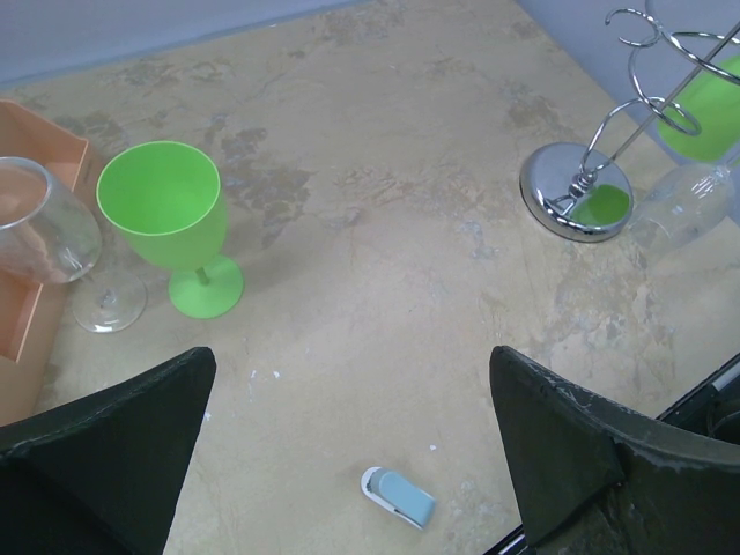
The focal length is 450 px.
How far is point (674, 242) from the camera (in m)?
0.458
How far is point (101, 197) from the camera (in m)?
0.309
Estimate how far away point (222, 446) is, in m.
0.400
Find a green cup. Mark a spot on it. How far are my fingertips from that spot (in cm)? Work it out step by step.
Where the fingertips would meet: at (350, 357), depth ≈ 14.8 cm
Green cup: at (160, 193), depth ≈ 36.3 cm
Ahead = object depth − fingertip depth = 36.3 − 14.8 = 21.5 cm
Right of the fingertips ≈ -16.7 cm
Down from the fingertips ≈ -9.6 cm
Distance = √(ahead² + right² + down²) = √(21.5² + (-16.7)² + (-9.6)²) = 28.9 cm
